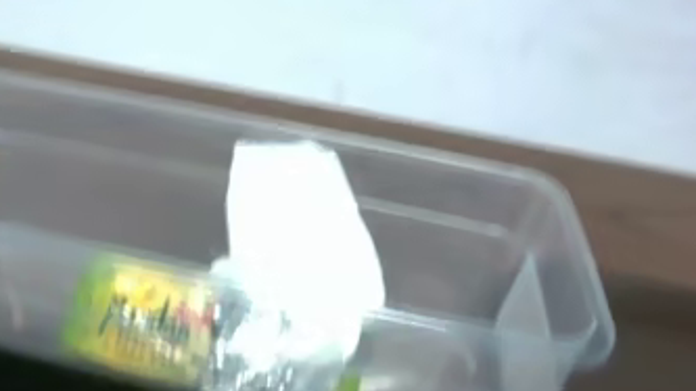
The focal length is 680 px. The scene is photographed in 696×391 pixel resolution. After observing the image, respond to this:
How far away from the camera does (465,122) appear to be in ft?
2.046

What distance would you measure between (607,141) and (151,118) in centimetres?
43.0

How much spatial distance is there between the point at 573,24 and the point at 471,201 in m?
0.303

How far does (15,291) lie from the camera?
0.241 m

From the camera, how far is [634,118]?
1.991 ft

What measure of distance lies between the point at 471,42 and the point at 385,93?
0.084m

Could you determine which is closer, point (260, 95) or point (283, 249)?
point (283, 249)

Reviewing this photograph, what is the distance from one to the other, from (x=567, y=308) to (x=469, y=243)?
3.14 inches

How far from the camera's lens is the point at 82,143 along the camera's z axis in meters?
0.345

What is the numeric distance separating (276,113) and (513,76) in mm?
205

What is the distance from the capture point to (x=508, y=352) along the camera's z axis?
9.23 inches

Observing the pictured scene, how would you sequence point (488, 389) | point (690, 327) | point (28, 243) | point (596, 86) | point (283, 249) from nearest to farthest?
point (28, 243), point (488, 389), point (283, 249), point (690, 327), point (596, 86)

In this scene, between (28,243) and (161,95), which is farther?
(161,95)

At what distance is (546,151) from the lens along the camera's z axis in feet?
2.043

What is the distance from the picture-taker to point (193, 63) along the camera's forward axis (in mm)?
626

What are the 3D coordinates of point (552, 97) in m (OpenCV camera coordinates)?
(0.173, -0.083, 0.606)

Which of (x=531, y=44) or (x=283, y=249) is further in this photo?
(x=531, y=44)

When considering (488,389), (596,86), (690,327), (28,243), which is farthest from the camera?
(596,86)

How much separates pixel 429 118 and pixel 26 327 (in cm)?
43.8

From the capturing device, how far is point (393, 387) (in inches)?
10.08

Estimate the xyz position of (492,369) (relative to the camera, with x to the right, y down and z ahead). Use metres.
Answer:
(0.050, 0.061, 0.242)

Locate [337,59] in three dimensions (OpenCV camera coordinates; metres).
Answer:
(-0.011, -0.120, 0.610)

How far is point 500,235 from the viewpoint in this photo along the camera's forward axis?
341 mm
